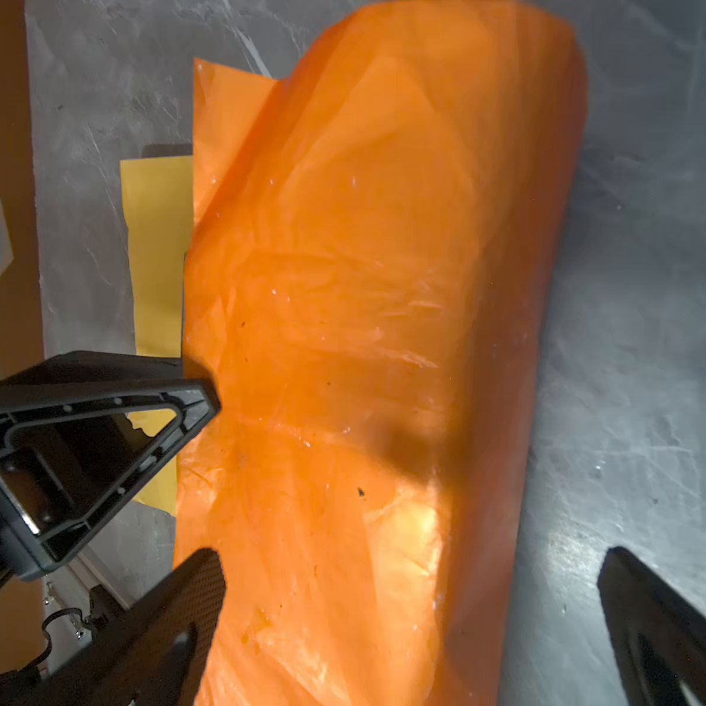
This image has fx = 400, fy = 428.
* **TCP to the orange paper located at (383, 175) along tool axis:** 0.05 m
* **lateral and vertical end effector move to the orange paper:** 0.01 m left, 0.08 m up
